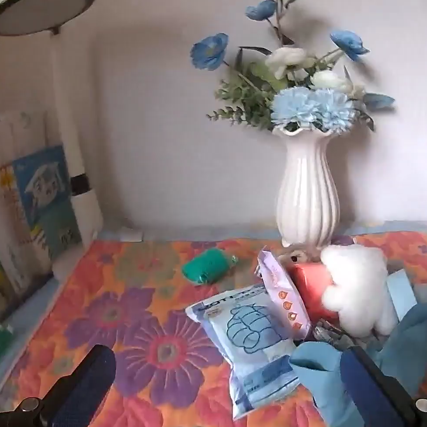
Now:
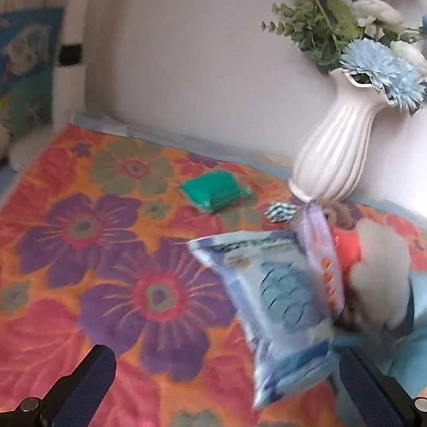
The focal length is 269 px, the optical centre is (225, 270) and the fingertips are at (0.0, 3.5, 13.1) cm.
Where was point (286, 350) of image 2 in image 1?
[247, 369]
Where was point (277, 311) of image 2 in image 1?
[238, 340]
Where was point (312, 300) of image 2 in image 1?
[272, 326]
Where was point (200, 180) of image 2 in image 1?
[194, 261]
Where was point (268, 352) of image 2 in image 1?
[234, 373]
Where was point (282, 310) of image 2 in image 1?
[243, 339]
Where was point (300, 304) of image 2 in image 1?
[258, 331]
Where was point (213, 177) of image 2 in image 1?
[204, 255]
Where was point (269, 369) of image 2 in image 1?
[237, 386]
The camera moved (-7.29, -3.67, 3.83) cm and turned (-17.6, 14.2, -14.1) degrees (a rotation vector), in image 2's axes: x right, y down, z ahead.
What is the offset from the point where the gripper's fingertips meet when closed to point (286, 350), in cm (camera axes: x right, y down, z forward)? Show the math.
Match in image 1: (247, 369)
Lens distortion: small
Corrected for the turn = (247, 369) rotated by (17.6, -14.2, 14.1) degrees = (167, 278)
Shift in x = 167 - 286 = -119 px
Pixels from centre = 167 - 225 = -58 px
Depth = (focal length · move right - pixels from centre · move ahead) / shift = (269 · (-7.29) - (-58) · 3.83) / (-119) = (-1961.01 - (-222.14)) / (-119) = -1738.87 / (-119) = 14.6 cm
Right of the camera ≈ 3.4 cm
Down from the camera ≈ 4.6 cm
From the fingertips = (right, down, depth) - fingertips = (3.4, 4.6, 14.6) - (0.0, 3.5, 13.1) = (3.4, 1.1, 1.5) cm
Would the fingertips close on that exact spot? maybe
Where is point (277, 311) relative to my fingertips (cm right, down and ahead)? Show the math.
Match in image 1: (238, 340)
Lens distortion: small
Corrected for the turn = (238, 340) rotated by (17.6, -14.2, 14.1) degrees = (164, 250)
Shift in x = 164 - 277 = -113 px
Pixels from centre = 164 - 225 = -61 px
Depth = (focal length · move right - pixels from centre · move ahead) / shift = (269 · (-7.29) - (-61) · 3.83) / (-113) = (-1961.01 - (-233.63)) / (-113) = -1727.38 / (-113) = 15.3 cm
Right of the camera = (x - centre x) · depth / focal length = (277 - 225) · 15.3 / 269 = 3.0 cm
Down from the camera = (y - centre y) · depth / focal length = (311 - 270) · 15.3 / 269 = 2.3 cm
From the fingertips = (right, down, depth) - fingertips = (3.0, 2.3, 15.3) - (0.0, 3.5, 13.1) = (3.0, -1.2, 2.2) cm
Would the fingertips close on that exact spot? no
